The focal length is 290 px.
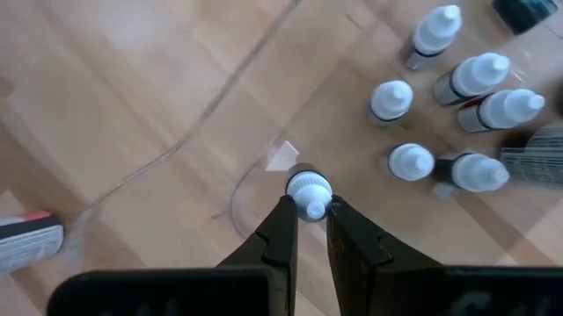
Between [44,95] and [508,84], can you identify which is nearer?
[508,84]

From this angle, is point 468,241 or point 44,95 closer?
point 468,241

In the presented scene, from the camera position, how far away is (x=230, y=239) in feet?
0.62

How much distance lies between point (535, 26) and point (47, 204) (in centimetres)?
33.4

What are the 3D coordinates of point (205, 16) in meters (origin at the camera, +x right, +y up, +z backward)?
(-0.052, 0.096, -0.189)

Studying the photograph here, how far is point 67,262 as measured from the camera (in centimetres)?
20.9

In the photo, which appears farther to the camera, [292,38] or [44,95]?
[44,95]

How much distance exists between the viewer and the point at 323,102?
0.18 metres

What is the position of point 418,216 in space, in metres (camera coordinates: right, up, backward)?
(0.081, -0.035, -0.170)

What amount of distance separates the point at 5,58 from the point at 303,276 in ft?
0.90

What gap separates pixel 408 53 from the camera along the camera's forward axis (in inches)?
6.65

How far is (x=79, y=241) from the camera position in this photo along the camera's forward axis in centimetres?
20.7

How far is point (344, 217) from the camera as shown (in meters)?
0.08

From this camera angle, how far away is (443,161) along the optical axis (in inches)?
6.09

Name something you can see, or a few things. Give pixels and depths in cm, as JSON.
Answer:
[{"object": "food coloring bottle", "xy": [309, 190], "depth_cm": 10.3}]

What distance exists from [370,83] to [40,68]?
24.0 centimetres

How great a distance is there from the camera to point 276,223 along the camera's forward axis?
3.16 inches

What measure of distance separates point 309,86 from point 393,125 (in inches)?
2.24
